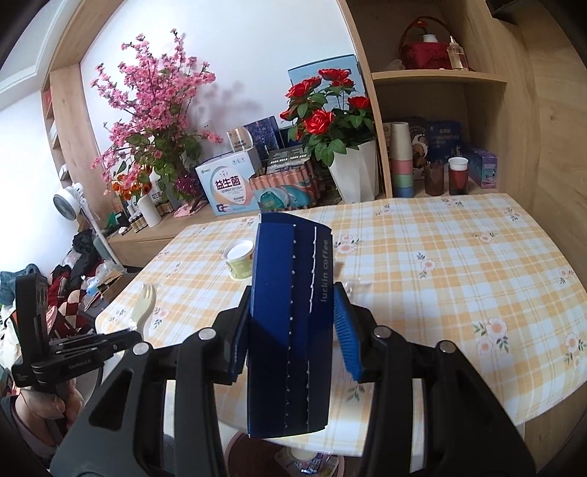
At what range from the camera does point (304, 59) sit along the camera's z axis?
28.91 inches

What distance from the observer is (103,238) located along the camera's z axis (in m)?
1.344

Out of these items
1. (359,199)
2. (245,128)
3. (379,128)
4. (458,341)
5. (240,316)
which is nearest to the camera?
(240,316)

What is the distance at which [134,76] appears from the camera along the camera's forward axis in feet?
2.244

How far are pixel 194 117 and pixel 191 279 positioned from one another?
948mm

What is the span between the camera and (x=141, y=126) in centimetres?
81.5

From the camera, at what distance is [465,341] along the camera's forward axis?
0.701ft

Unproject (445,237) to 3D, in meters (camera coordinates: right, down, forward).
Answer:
(0.319, 0.005, 0.400)

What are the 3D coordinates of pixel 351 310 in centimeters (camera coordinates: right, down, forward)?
(2.5, 3.3, 9.2)

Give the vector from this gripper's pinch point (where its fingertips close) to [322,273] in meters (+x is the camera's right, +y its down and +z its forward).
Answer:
(0.013, -0.017, -0.015)

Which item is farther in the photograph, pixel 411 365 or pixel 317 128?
pixel 317 128

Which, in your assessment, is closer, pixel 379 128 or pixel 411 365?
pixel 411 365

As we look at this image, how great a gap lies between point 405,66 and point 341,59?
23.8 centimetres

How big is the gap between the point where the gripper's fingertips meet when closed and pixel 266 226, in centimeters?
4.7

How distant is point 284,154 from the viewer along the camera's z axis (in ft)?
2.688

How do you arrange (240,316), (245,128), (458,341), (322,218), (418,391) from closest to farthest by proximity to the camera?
1. (240,316)
2. (418,391)
3. (458,341)
4. (322,218)
5. (245,128)

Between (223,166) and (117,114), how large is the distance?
101.5cm

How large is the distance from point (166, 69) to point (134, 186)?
0.705 metres

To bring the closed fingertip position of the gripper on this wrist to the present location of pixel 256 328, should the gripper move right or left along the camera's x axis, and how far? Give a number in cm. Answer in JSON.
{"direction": "left", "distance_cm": 1.8}

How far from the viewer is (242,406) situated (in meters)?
0.232

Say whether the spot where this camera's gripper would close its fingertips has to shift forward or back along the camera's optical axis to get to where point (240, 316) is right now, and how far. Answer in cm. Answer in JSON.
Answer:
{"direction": "back", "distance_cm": 3.9}

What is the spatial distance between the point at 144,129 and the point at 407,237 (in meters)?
1.235

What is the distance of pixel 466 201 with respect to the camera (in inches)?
19.09

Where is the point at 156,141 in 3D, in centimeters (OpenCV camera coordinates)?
(-67.9, -46.3, 89.7)

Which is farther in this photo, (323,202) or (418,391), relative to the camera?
(323,202)

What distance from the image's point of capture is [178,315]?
1.376ft

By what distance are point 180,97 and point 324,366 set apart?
1.209 m
